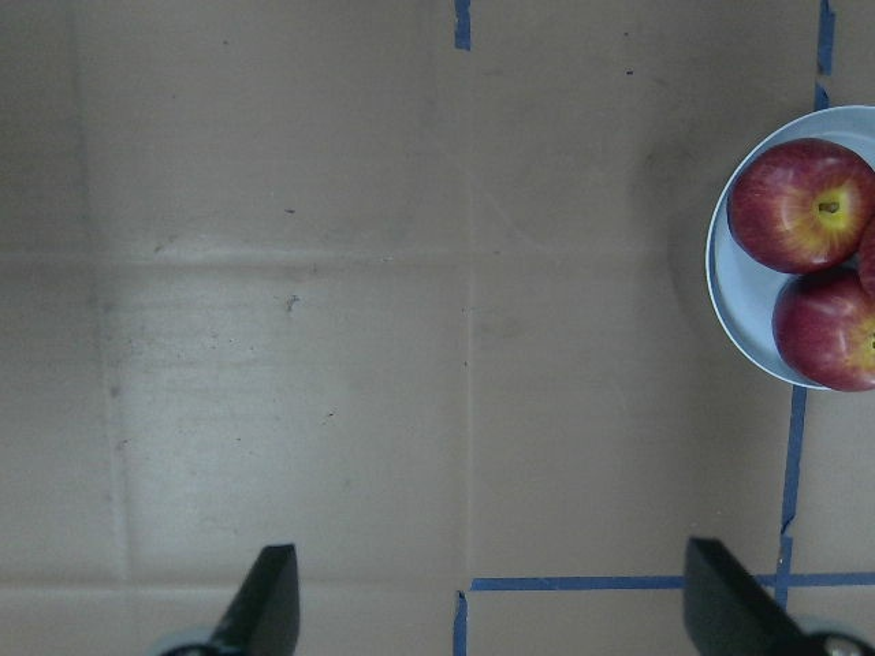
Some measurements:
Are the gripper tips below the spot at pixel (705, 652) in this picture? No.
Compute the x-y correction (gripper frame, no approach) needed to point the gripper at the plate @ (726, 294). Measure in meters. Right 0.180 meters / up 0.050 meters.
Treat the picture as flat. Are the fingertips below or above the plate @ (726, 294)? Below.
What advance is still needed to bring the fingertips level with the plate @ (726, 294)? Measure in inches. 10.9 inches.
